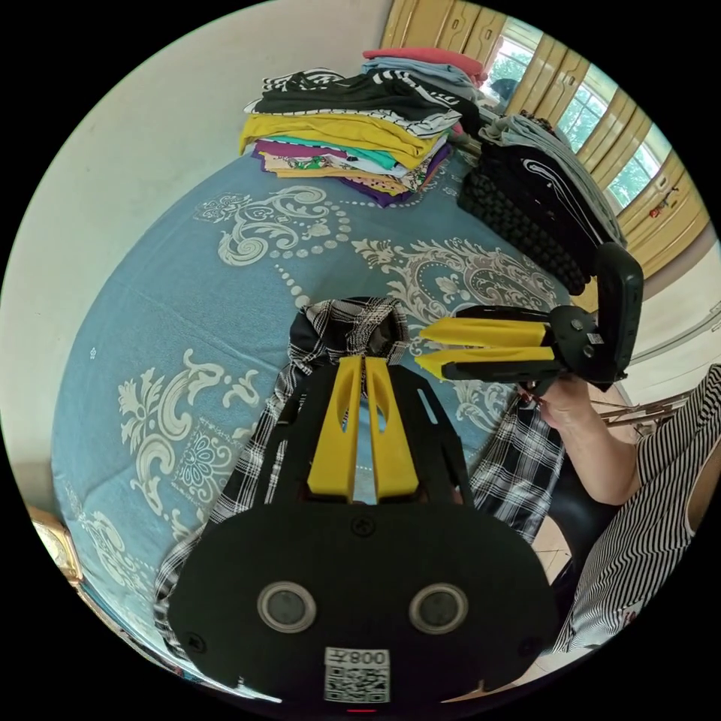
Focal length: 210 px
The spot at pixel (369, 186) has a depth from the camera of 40 centimetres.
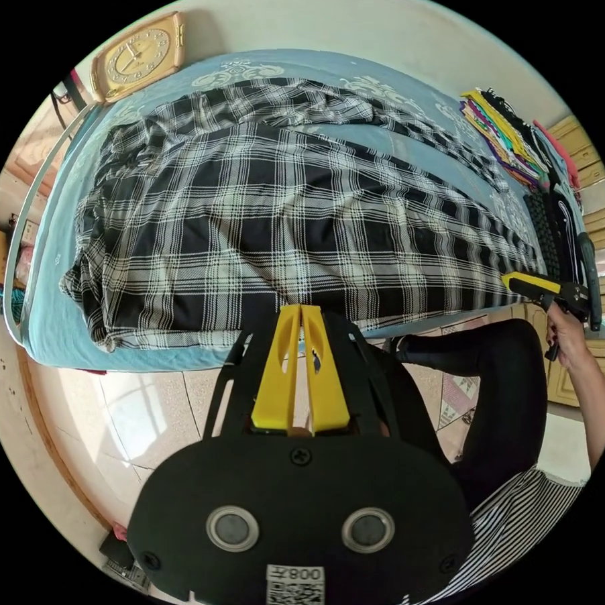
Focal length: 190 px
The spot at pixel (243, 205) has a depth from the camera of 25 centimetres.
